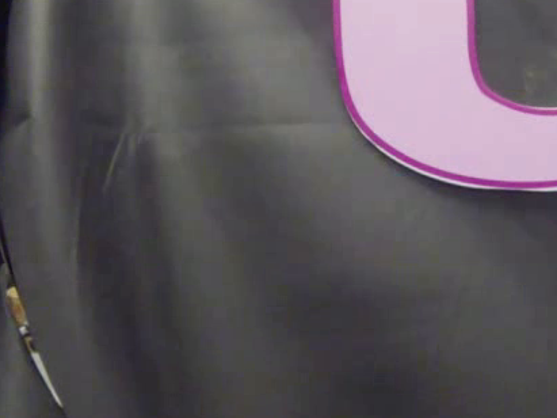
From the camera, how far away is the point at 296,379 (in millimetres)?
312

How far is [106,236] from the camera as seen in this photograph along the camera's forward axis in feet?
0.98

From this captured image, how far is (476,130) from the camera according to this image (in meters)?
0.27

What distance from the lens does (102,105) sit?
0.935 feet

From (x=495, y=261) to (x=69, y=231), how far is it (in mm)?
296

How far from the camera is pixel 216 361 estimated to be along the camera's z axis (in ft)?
1.05

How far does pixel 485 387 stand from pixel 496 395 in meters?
0.01

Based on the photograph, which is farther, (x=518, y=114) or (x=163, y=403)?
(x=163, y=403)

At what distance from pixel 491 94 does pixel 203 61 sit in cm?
19.3

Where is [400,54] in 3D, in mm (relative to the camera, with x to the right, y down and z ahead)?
(74, -120, 271)

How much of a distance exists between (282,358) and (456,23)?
0.30 m

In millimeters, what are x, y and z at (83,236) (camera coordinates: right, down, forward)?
(-138, 16, 292)

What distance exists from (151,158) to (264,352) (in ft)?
0.59

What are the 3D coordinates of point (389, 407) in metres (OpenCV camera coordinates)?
(0.082, 0.173, 0.300)

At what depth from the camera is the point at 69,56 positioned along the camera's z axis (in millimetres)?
267

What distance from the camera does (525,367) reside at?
27.8cm

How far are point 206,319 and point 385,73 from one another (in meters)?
0.23

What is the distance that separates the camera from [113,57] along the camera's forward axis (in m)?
0.28

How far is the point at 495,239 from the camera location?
0.28 meters
